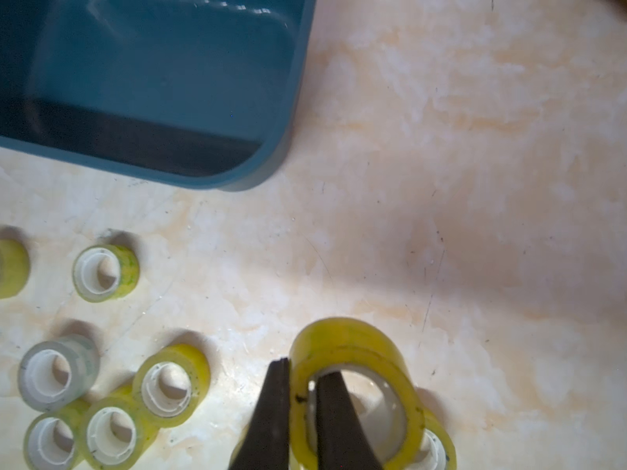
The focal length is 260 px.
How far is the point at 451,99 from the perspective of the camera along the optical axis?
213mm

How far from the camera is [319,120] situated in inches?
8.29

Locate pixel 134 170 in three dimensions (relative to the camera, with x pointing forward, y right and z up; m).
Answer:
(0.140, -0.100, 0.034)

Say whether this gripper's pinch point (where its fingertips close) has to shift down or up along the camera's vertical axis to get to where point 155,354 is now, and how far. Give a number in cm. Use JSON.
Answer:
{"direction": "down", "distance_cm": 2.9}

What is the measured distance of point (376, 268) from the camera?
20.3 centimetres

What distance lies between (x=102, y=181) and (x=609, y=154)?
397 mm

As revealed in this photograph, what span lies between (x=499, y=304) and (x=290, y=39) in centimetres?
24.9

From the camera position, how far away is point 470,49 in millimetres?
216

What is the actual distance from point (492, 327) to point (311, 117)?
199 mm

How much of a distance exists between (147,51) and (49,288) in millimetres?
201

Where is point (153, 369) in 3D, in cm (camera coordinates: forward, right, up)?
(18.2, -11.5, -9.0)

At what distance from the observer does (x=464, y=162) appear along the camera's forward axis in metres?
0.209

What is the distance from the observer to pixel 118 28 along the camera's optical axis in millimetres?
216

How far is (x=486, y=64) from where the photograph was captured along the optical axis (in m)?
0.215

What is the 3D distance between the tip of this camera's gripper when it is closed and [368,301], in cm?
11.5

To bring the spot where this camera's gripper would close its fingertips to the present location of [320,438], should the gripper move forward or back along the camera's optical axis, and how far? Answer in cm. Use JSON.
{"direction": "back", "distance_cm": 3.0}

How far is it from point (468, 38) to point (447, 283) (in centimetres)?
18.2

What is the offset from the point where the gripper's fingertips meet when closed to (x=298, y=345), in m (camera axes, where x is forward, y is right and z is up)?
(0.002, -0.001, 0.012)

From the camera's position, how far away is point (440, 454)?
18.2 cm

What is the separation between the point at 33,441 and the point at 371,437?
0.247 m

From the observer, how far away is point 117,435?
192 millimetres

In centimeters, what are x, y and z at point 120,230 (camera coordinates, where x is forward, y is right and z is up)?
(20.5, -15.8, 0.4)

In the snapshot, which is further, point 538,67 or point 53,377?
point 538,67
